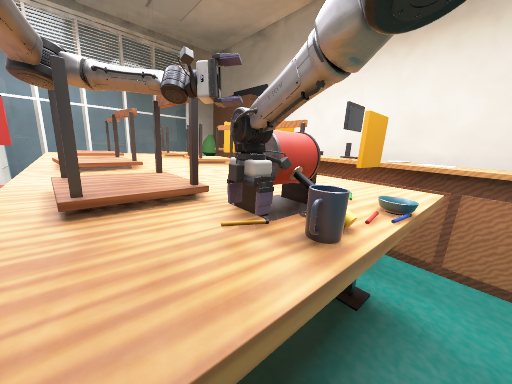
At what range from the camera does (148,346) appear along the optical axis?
21.5cm

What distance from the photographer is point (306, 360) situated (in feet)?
3.242

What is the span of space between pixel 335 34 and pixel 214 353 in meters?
0.356

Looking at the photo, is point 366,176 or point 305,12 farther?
point 305,12

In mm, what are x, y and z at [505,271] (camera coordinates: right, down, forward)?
(1762, 562, 1461)

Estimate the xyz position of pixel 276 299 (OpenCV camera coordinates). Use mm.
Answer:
(29, 151, 290)

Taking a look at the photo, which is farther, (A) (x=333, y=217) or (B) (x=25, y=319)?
(A) (x=333, y=217)

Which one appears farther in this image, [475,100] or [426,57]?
[426,57]

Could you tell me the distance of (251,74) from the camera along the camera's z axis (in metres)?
4.442

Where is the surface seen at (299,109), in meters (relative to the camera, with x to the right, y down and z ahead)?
(0.763, -1.446, 3.625)

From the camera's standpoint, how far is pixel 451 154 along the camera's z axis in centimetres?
223.5

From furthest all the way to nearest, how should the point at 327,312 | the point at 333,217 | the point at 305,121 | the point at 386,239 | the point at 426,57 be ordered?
the point at 426,57, the point at 305,121, the point at 327,312, the point at 386,239, the point at 333,217

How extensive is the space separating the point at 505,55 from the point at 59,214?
3382 mm

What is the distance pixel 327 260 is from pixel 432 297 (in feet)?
5.482

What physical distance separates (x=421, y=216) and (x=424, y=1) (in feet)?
2.692

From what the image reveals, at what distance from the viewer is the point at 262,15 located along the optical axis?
3.650 m

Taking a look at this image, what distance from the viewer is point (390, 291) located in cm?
151.2

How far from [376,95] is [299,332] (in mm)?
2903

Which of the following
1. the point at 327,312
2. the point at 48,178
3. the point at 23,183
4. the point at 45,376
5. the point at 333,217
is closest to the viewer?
the point at 45,376

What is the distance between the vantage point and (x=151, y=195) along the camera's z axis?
0.643 metres

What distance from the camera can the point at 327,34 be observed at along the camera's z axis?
0.741 ft

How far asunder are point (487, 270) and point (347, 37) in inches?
86.85

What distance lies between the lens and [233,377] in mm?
223
